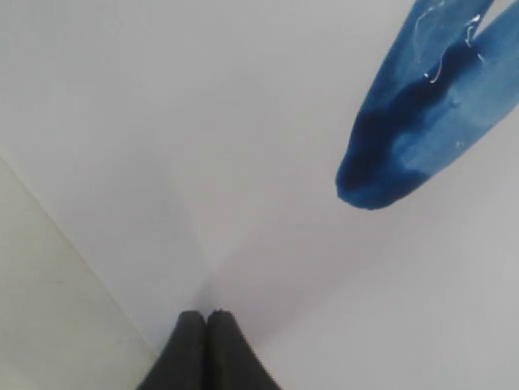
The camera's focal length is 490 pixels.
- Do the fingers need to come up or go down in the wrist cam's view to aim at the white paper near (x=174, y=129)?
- up
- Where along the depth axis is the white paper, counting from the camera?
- about 0.121 m
